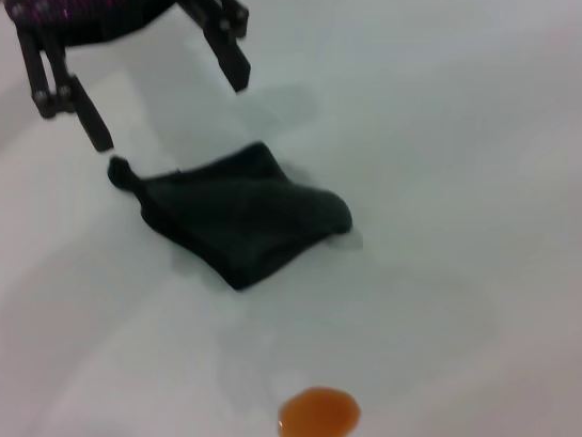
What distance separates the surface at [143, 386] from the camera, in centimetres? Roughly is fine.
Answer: roughly 33 centimetres
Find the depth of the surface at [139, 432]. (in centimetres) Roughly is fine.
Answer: roughly 31 centimetres
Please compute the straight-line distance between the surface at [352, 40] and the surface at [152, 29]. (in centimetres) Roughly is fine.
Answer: roughly 18 centimetres
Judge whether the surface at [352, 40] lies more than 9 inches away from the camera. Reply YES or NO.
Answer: YES
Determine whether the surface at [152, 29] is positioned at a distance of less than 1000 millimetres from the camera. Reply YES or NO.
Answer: YES
